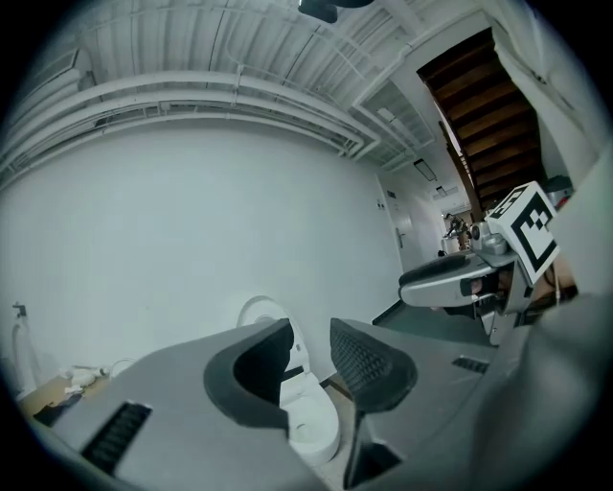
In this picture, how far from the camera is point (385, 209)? 2.05 m
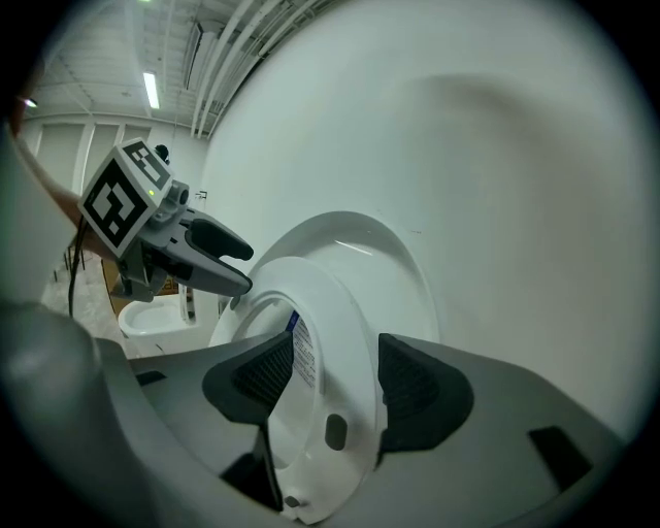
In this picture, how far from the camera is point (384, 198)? 0.23 m
